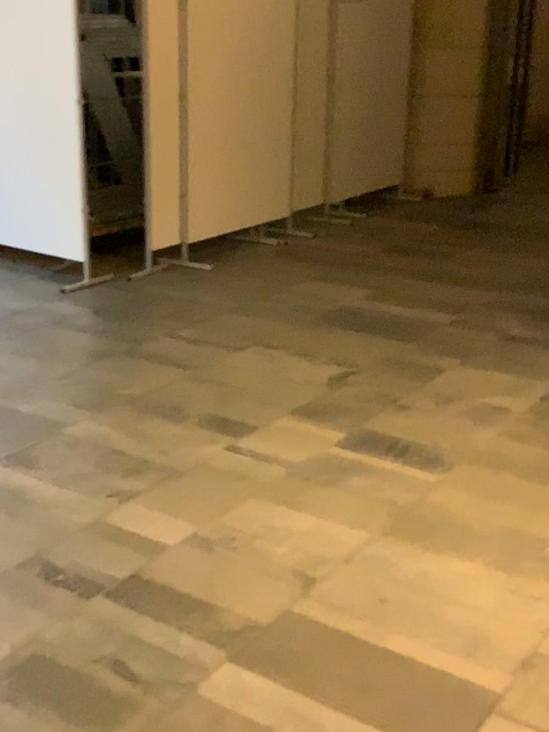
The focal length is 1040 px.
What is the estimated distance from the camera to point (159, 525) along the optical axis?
3.22 meters

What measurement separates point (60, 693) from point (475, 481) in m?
1.72

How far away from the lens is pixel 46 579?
2.90 m

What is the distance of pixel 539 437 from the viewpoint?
3989mm

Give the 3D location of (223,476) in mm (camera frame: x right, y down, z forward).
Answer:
(-176, 380, 3582)

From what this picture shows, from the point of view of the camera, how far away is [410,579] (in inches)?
117

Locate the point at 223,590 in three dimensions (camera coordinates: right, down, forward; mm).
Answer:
(-142, 621, 2891)

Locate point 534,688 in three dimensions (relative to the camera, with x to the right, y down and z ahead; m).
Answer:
(0.62, 0.77, 2.53)

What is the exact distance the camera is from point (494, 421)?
162 inches

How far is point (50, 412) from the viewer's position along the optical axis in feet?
13.4

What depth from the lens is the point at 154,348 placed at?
4851 mm

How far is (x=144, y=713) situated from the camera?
2.38 m

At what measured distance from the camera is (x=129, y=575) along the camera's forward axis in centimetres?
294
